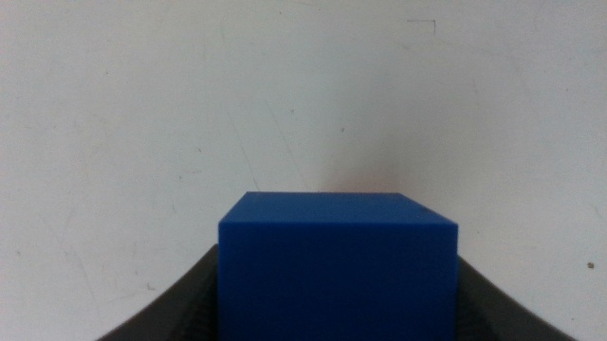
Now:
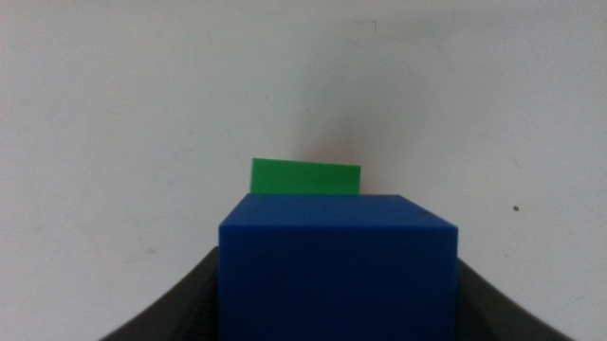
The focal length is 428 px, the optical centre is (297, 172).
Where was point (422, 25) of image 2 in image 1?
[495, 27]
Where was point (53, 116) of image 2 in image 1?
[35, 119]
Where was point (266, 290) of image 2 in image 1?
moved
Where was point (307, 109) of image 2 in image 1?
[343, 128]
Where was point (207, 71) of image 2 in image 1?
[221, 73]
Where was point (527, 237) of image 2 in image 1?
[600, 300]
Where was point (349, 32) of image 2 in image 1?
[401, 32]
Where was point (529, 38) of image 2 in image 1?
out of view
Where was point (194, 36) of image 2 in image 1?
[207, 28]
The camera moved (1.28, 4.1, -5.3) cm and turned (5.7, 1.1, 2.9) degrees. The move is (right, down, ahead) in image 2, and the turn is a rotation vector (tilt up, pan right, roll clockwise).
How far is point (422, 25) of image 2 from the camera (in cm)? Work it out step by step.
In image 1: (495, 27)
Lens distortion: small
Without the rotation = (495, 27) rotated by (-5.7, -1.1, -2.9) degrees = (473, 65)
Disparity in x = 473 - 422 = 51 px
Pixels from centre = 473 - 297 = 176 px
Depth = (focal length · move right - pixels from centre · move ahead) / disparity = (428 · 1.28 - 176 · (-5.3)) / 51 = (547.84 - (-932.8)) / 51 = 1480.64 / 51 = 29.0 cm
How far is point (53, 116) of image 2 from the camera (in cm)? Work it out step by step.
In image 1: (35, 119)
Lens distortion: small
Without the rotation = (35, 119) rotated by (-5.7, -1.1, -2.9) degrees = (24, 175)
Disparity in y = 175 - 116 = 59 px
Pixels from centre = 175 - 172 = 3 px
Depth = (focal length · move down - pixels from centre · move ahead) / disparity = (428 · 4.1 - 3 · (-5.3)) / 59 = (1754.8 - (-15.9)) / 59 = 1770.7 / 59 = 30.0 cm
